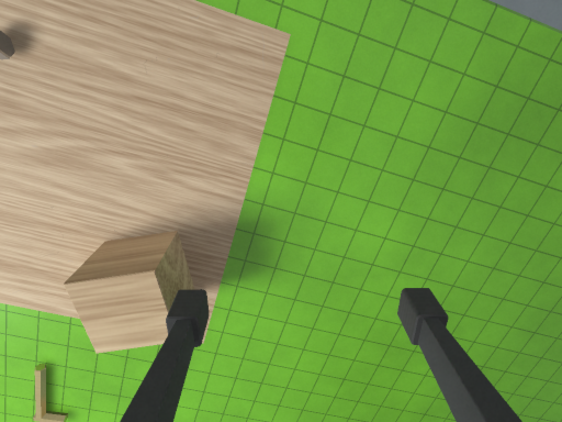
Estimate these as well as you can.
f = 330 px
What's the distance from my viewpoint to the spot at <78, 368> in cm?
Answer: It's about 26.9 centimetres away.
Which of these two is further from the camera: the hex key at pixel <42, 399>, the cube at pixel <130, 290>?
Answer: The hex key, by depth.
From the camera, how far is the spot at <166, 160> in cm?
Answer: Estimated at 20.7 centimetres.
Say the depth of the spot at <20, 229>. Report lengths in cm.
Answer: 22.0 centimetres from the camera.
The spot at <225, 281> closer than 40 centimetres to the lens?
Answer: yes
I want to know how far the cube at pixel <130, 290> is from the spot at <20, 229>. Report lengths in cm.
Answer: That's roughly 10.3 centimetres.
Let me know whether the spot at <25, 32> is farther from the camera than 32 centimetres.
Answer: no
